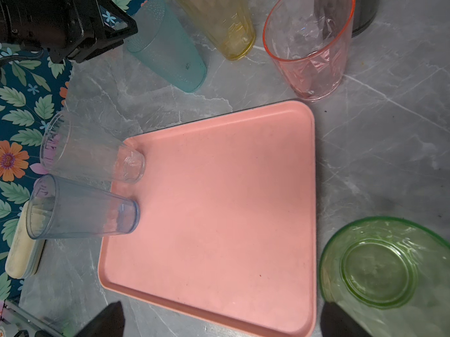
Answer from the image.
(1) Given the gripper's current pointing direction, how far ahead of the fingertips is the short green tumbler at pixel column 398, row 288? Answer in a sentence.
Solution: Projected onto the approach axis, the distance from the fingertips to the short green tumbler at pixel column 398, row 288 comes to 84 millimeters.
(2) Looking at the image, how far left or right of the fingertips is the short green tumbler at pixel column 398, row 288? Answer in a sentence.
Solution: In the left-right direction, the short green tumbler at pixel column 398, row 288 is displaced from the claw by 170 millimeters to the right.
